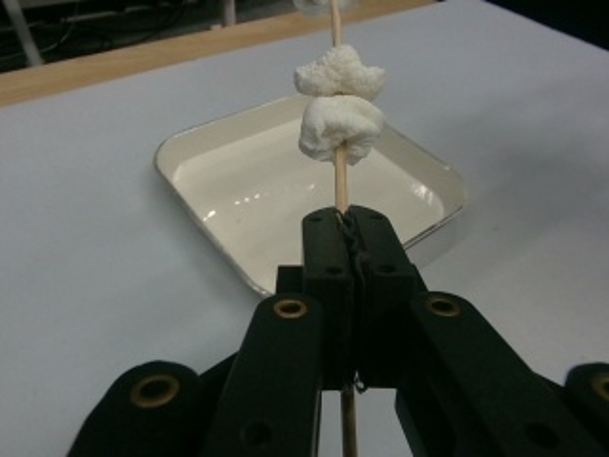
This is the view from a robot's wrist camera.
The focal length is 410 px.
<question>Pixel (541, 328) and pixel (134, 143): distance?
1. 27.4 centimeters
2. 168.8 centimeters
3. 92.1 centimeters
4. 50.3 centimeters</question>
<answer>1</answer>
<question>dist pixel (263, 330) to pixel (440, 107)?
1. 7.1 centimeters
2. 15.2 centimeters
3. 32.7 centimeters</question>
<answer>3</answer>
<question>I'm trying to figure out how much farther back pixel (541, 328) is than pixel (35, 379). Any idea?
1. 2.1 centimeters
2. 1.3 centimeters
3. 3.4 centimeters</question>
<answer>3</answer>
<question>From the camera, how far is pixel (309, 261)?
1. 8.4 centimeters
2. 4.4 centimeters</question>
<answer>1</answer>
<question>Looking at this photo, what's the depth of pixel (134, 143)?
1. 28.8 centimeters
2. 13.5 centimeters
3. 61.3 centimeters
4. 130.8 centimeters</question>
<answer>1</answer>
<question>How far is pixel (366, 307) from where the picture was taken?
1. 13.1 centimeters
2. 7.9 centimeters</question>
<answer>2</answer>
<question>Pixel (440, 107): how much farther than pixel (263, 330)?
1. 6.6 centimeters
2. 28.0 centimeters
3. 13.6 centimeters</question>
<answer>2</answer>
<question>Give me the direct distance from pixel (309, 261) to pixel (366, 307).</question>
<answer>1.4 centimeters.</answer>
